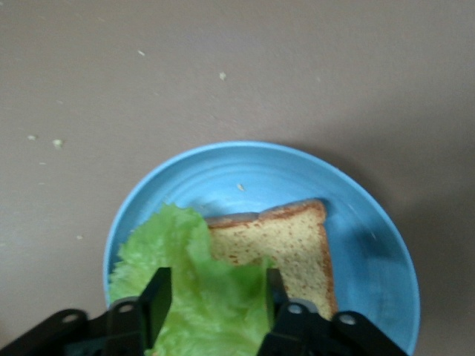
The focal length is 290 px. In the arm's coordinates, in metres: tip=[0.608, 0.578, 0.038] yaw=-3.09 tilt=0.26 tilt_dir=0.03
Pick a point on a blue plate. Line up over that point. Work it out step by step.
Blue plate: pixel (223, 178)
Where the gripper would land: (220, 283)
Offset right in the image ≈ -0.007 m
Offset up in the image ≈ 0.057 m
Image right, in the arm's axes = (cos(yaw), sin(yaw)) = (cos(-3.09), sin(-3.09)) = (-0.999, -0.052)
Image up, in the arm's axes = (-sin(yaw), cos(yaw)) = (0.052, -0.999)
Move = offset right * image right + offset up * image up = -0.007 * (-0.999, -0.052) + 0.057 * (0.052, -0.999) = (0.010, -0.057) m
New position = tip + move = (0.608, 0.578) + (0.010, -0.057) = (0.618, 0.521) m
Distance to move = sqrt(0.010^2 + (-0.057)^2) = 0.058 m
Already lined up (within 0.02 m)? 0.058 >= 0.02, so no
